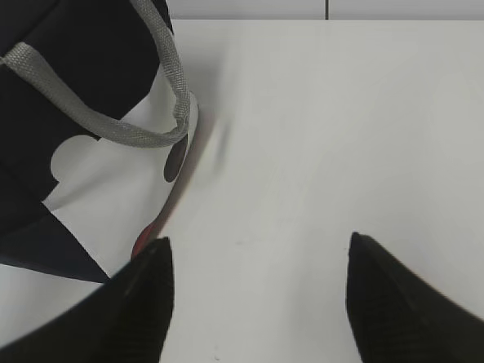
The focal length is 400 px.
- the handle at [123, 135] offset left or right: left 100 millimetres
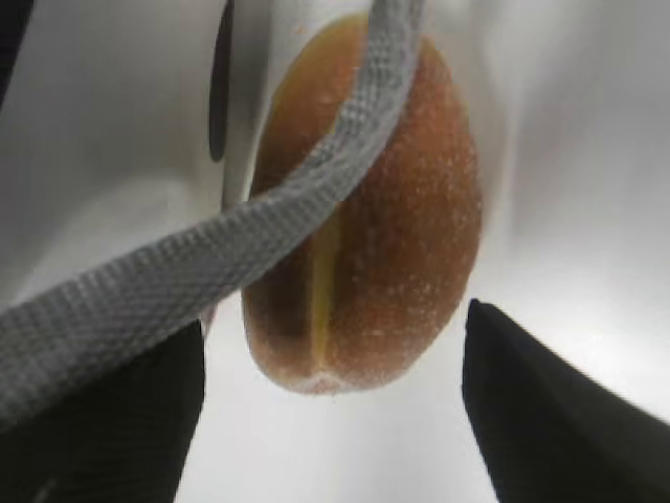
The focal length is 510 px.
- the bread at [398, 210] offset left or right: right 18 millimetres
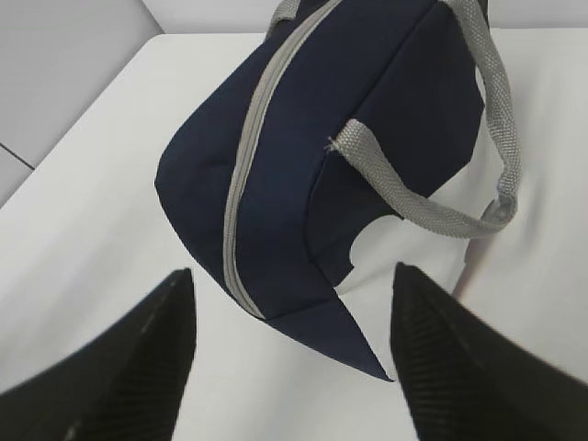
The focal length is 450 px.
- the handle at [412, 197] offset left or right: right 66 millimetres
